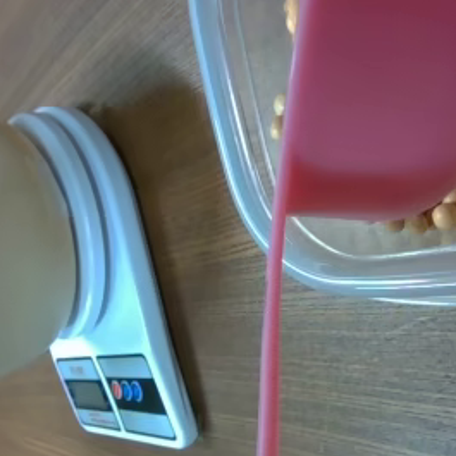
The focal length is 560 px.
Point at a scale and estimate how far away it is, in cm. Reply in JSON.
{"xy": [117, 367], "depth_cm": 34.6}
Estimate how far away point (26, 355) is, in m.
0.307
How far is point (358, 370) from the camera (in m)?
0.228
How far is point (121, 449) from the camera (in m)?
0.421
